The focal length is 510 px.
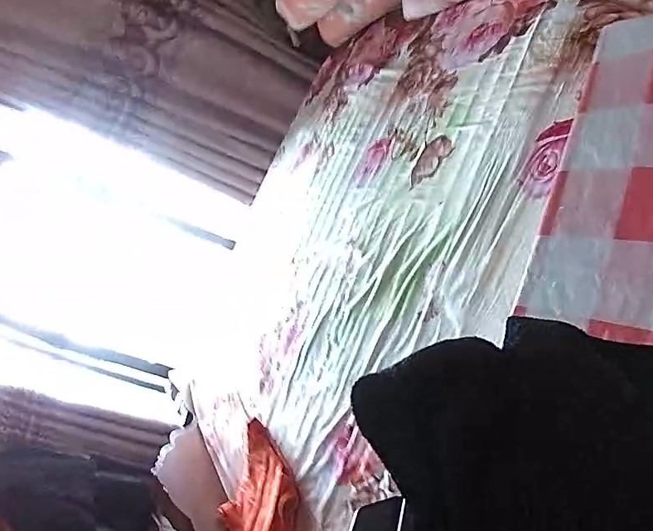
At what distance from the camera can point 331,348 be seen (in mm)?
1065

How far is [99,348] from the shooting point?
2.59m

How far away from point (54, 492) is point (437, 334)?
7.268 ft

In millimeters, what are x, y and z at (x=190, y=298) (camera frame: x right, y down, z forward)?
(-768, 162, 2791)

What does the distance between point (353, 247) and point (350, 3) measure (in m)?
0.99

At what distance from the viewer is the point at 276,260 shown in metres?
1.60

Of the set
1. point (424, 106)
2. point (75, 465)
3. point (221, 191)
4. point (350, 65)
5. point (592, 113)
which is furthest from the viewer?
point (221, 191)

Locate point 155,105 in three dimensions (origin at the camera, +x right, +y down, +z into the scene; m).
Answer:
(-0.945, -0.855, 2.547)

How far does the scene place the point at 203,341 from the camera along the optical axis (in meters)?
2.10

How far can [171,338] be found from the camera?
276.5 centimetres

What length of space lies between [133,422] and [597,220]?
2634 mm

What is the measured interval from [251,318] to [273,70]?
171.5 cm

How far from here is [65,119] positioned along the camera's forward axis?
2.34 metres

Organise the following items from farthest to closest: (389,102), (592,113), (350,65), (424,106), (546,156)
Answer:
(350,65) → (389,102) → (424,106) → (546,156) → (592,113)

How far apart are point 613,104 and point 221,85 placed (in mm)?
2636

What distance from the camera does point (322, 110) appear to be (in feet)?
5.89

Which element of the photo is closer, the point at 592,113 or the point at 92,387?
the point at 592,113

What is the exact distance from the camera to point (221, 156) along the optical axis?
2756 millimetres

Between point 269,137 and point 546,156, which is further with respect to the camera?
point 269,137

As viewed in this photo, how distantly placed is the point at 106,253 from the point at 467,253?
2.27 m

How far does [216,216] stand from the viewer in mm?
2791

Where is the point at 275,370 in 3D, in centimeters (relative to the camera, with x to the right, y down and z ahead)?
(-13.6, 26.4, 129.7)

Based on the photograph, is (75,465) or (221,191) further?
(221,191)
